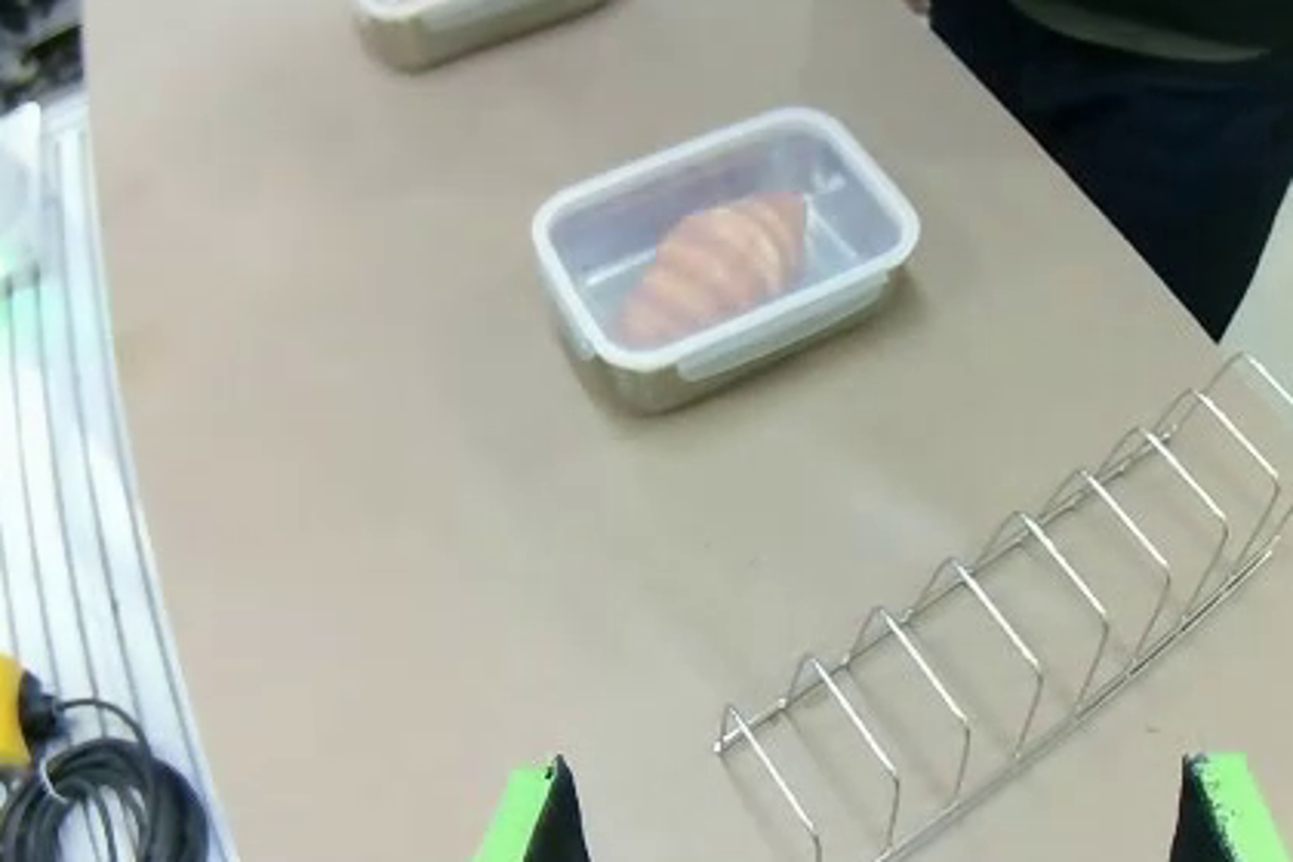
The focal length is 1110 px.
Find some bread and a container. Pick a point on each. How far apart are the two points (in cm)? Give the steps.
Bread: pixel (731, 257), depth ≈ 62.2 cm
Container: pixel (601, 229), depth ≈ 62.3 cm
Difference in the image plane ≈ 7.7 cm
Depth difference = 62.3 − 62.2 = 0.1 cm
Straight-line distance = √(difference in the image plane² + depth difference²) = √(7.7² + 0.1²) = 7.7 cm
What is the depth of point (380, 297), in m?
0.632
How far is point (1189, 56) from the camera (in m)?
0.724
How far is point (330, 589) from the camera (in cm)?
53.6
